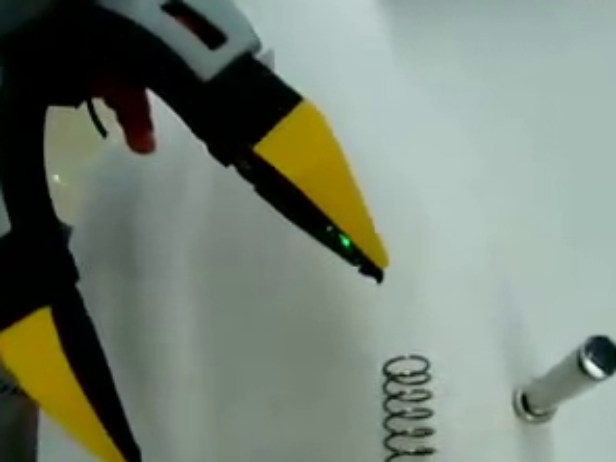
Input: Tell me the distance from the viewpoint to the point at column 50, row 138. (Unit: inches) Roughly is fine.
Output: 11 inches
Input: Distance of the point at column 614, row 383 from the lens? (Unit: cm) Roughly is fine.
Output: 13 centimeters
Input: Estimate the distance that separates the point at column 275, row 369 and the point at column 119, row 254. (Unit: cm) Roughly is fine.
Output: 10 centimeters
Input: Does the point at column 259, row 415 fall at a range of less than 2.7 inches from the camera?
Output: No
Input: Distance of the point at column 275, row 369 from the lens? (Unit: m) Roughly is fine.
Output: 0.16 meters
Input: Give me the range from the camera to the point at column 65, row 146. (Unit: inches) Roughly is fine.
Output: 10 inches
